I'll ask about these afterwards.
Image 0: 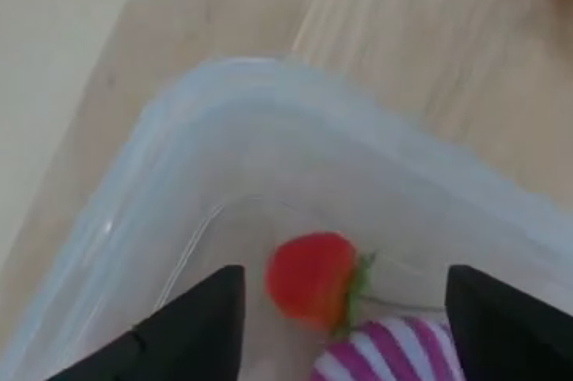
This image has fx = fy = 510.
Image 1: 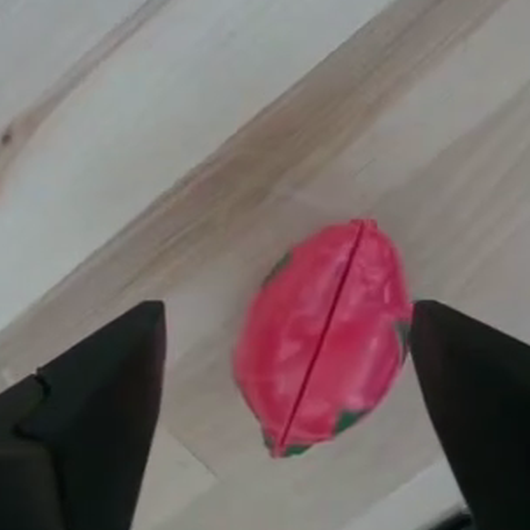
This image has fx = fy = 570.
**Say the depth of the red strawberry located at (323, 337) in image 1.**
About 15.1 cm.

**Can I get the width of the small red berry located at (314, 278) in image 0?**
About 2.9 cm.

